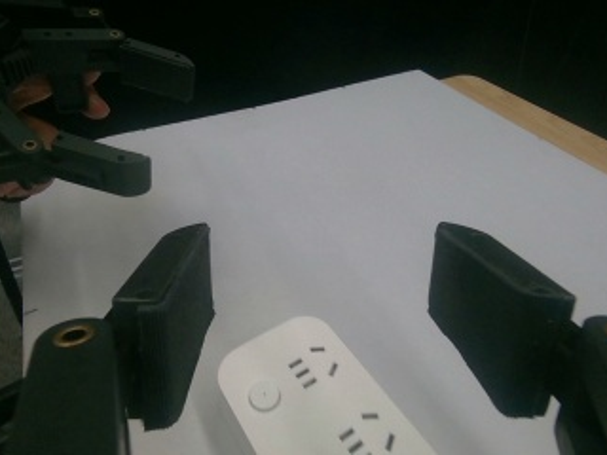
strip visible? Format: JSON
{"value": true}
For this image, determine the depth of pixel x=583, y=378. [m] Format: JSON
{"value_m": 0.064}
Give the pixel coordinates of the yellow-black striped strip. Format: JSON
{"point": null}
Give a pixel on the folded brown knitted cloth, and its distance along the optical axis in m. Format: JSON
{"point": null, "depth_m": null}
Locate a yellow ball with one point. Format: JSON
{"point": null}
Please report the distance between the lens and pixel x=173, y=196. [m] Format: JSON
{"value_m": 0.362}
